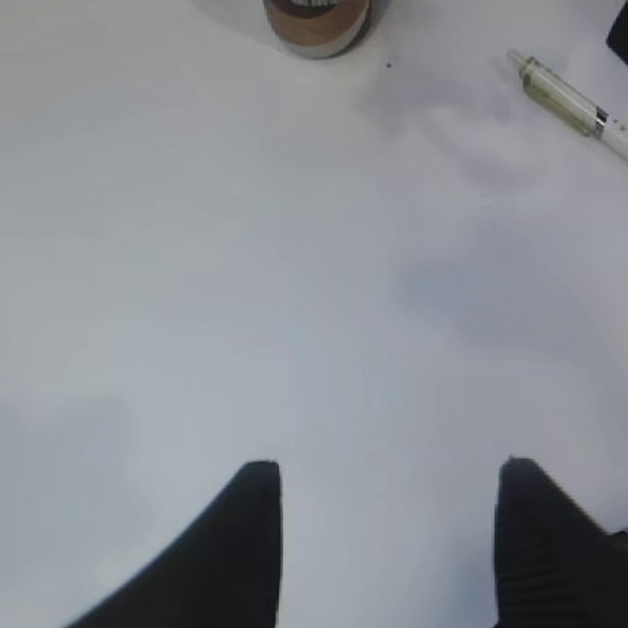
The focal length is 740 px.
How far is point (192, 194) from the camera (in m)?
0.366
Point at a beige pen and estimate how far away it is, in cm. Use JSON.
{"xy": [544, 87], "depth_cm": 37.3}
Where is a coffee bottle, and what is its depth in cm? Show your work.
Location: (318, 20)
Edge pixels: (270, 20), (366, 20)
Span in the image = 366 - 270 = 96 px
Real span ≈ 4.7 cm
Distance from the camera = focal length × real span / span in the image = 740 × 4.7 / 96 = 36.2 cm
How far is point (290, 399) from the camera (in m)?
0.344
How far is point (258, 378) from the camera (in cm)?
34.6
